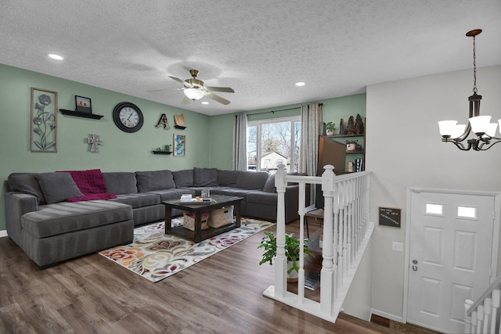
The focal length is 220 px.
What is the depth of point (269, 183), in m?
4.805
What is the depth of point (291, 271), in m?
2.037
